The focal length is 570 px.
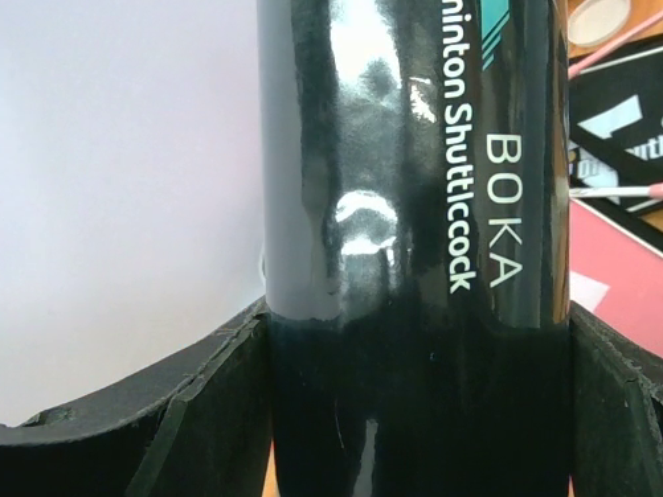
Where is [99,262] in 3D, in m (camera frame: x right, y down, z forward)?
(-0.241, 0.015, 0.654)

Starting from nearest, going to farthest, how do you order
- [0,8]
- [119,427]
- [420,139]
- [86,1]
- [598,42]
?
[119,427] < [420,139] < [598,42] < [0,8] < [86,1]

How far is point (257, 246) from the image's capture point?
2.475ft

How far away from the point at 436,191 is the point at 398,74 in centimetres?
2.1

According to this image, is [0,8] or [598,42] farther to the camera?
[0,8]

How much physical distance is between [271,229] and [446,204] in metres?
0.04

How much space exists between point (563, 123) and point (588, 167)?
1.215 ft

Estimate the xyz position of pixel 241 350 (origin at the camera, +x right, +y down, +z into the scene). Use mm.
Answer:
(-17, 20, 114)

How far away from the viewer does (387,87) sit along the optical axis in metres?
0.10

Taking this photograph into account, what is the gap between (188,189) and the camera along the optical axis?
703 millimetres

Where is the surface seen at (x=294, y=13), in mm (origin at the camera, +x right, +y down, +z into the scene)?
(-6, -42, 104)

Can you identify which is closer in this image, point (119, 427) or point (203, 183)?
point (119, 427)

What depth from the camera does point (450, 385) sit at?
0.10 metres

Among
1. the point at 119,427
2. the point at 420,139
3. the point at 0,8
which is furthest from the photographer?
the point at 0,8

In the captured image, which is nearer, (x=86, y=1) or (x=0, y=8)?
(x=0, y=8)

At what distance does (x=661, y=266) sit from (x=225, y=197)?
20.54 inches

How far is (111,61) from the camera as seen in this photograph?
2.146 ft

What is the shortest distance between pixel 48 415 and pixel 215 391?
0.082 ft

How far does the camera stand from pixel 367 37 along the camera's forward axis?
97mm

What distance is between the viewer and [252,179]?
748mm

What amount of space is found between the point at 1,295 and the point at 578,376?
61.0 centimetres

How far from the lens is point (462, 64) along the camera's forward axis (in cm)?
9.4

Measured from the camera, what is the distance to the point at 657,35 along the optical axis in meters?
0.44
